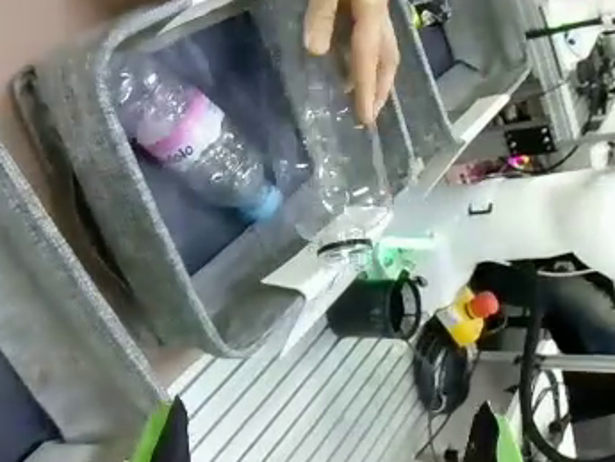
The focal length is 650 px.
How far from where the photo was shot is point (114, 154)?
333 millimetres

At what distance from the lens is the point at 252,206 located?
51.1 cm

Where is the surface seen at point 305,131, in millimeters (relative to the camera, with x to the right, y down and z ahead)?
(-1, -87, 559)

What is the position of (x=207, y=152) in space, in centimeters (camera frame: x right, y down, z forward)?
(-7.3, -5.8, 46.8)

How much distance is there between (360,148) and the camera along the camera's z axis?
1.849 feet

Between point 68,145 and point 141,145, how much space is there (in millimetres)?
95

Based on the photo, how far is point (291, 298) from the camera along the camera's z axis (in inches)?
18.03

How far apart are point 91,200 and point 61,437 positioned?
16.5 centimetres

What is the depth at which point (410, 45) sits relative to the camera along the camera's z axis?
1.891 feet

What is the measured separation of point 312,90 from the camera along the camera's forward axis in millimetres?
548

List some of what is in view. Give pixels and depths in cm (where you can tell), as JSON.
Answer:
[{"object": "BOTTLE bin", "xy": [13, 272], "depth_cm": 34.4}, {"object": "PLASTIC bin", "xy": [93, 227]}, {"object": "clear bottle", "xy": [334, 165]}]

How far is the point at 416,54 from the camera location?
1.897 feet

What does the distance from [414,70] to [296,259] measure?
0.217 meters

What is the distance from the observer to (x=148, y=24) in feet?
1.094
